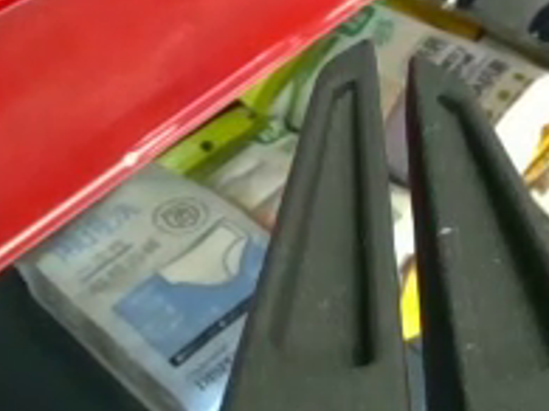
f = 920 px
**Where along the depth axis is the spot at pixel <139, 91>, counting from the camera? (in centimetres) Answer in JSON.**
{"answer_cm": 17.2}

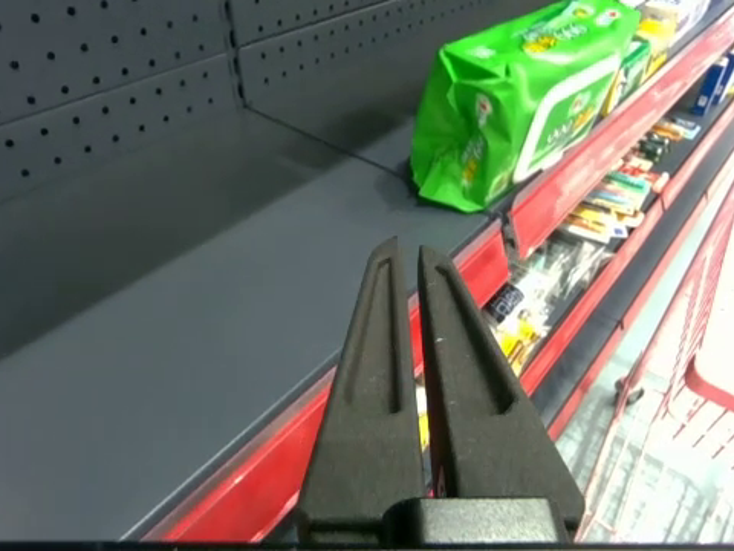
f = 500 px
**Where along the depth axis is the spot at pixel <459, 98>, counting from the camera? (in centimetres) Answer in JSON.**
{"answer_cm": 31.6}

